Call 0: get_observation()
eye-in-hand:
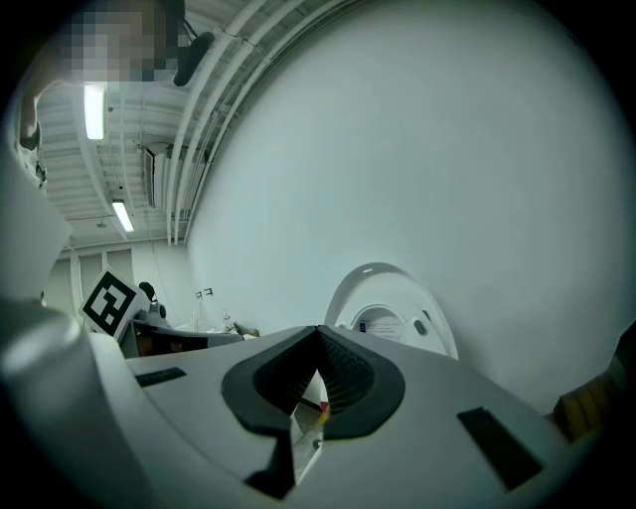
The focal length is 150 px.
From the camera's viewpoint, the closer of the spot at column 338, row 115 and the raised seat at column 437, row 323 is the raised seat at column 437, row 323.
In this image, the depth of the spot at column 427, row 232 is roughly 15.4 in.
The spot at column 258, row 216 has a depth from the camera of 36.3 in.
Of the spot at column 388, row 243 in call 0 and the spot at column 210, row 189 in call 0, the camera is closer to the spot at column 388, row 243 in call 0.
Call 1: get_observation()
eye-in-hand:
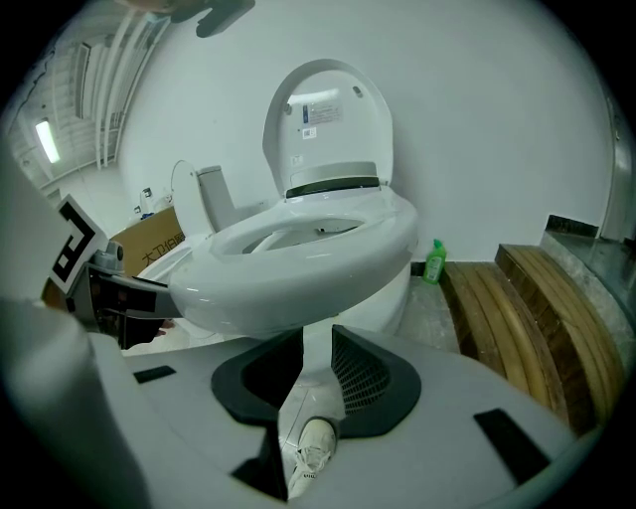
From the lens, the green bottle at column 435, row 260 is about 22.7 in away.
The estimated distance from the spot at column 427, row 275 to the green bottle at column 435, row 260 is 3.8 in.
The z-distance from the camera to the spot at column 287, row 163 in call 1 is 19.8 in.
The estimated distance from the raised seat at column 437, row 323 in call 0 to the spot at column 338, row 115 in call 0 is 33.6 in.
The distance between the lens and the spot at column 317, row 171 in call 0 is 24.4 in.
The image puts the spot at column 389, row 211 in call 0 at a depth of 18.0 in.
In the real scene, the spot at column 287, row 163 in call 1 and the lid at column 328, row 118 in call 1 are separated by 8.6 in, point to point.
